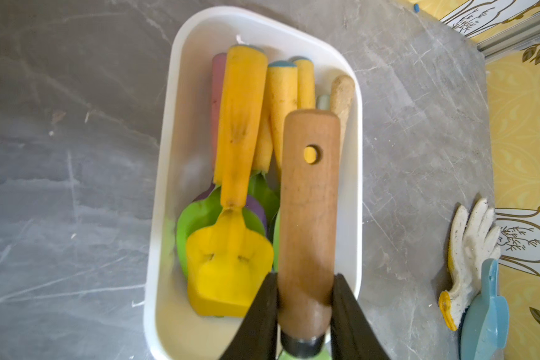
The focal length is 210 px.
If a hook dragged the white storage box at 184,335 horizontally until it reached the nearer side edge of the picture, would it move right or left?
left
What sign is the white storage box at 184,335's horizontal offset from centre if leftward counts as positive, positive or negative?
positive
